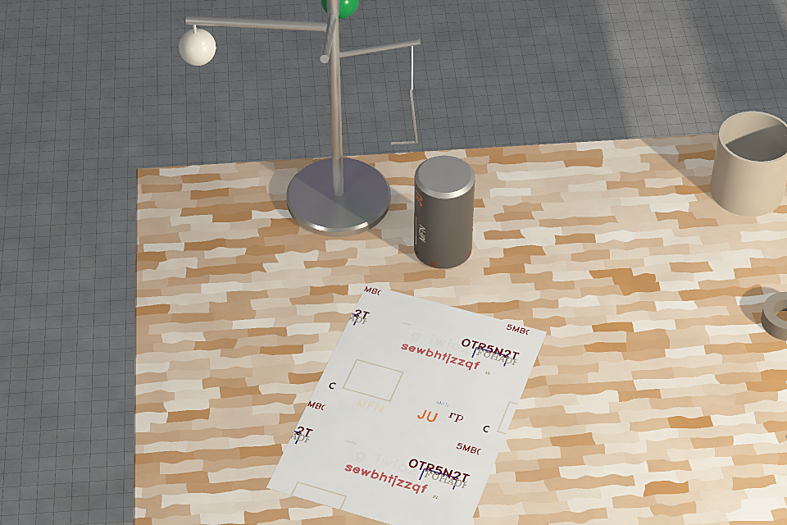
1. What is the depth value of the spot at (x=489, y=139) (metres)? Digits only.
3.43
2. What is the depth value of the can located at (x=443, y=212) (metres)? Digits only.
2.10
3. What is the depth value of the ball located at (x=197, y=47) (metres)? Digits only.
2.06
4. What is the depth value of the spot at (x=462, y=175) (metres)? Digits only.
2.10
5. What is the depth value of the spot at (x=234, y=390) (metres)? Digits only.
2.06
